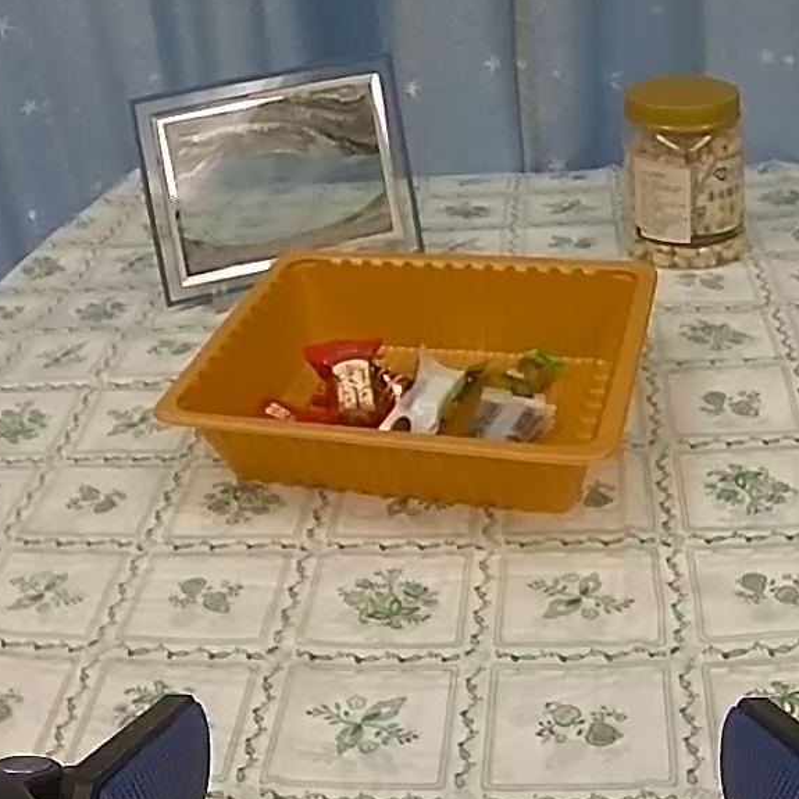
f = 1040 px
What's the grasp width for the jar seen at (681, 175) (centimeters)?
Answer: 9.5 centimeters
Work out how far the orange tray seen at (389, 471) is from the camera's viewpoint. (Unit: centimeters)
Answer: 58.9 centimeters
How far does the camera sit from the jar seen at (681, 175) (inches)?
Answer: 30.6 inches
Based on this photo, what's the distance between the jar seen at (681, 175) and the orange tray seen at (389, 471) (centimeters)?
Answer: 36.3 centimeters
